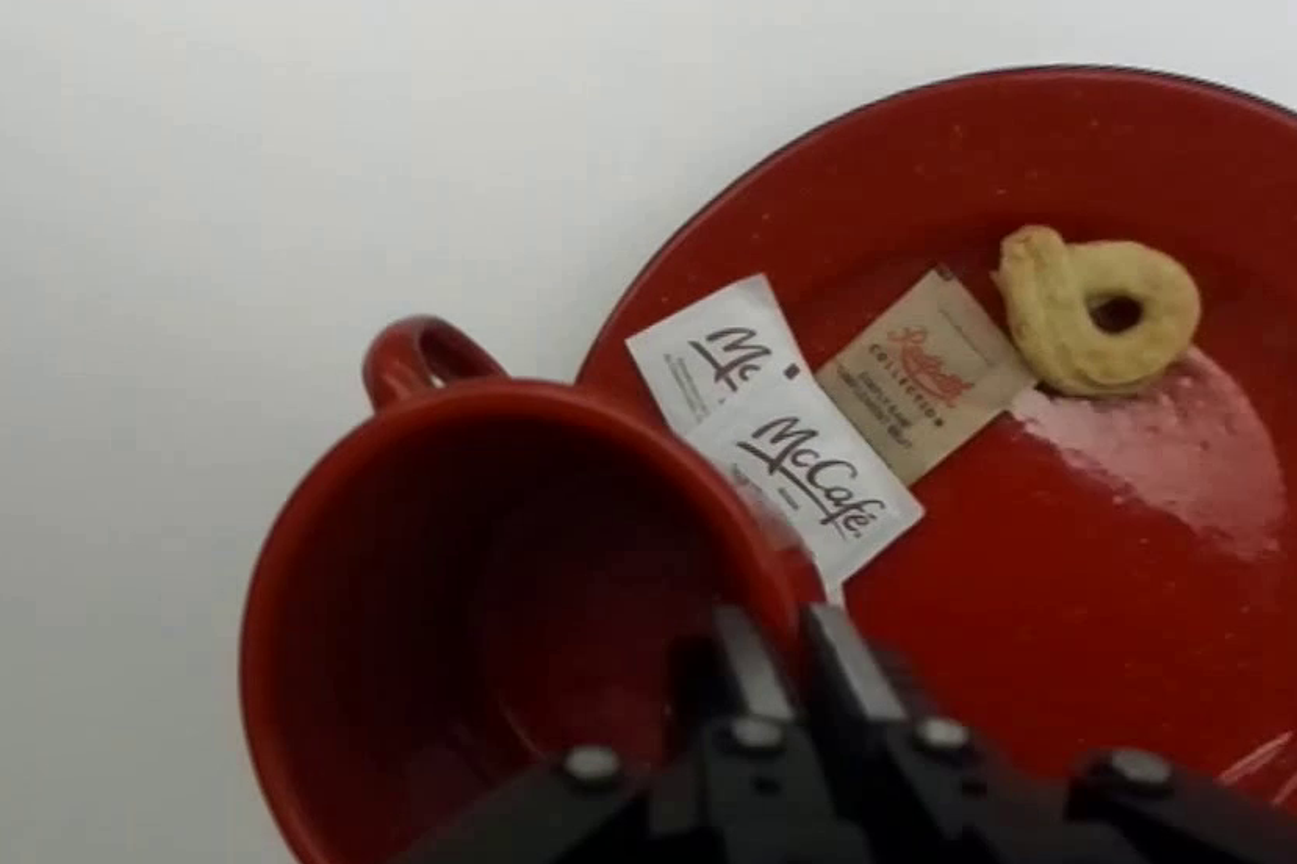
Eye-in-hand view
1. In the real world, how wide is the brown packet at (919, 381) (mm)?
Looks like 46 millimeters.
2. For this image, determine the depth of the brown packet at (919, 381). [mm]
That's 321 millimeters.
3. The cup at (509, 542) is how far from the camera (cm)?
Looks like 24.5 centimeters.
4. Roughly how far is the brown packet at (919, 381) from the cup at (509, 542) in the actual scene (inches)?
I get 5.6 inches.
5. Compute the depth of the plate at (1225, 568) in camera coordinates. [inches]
About 12.5 inches.
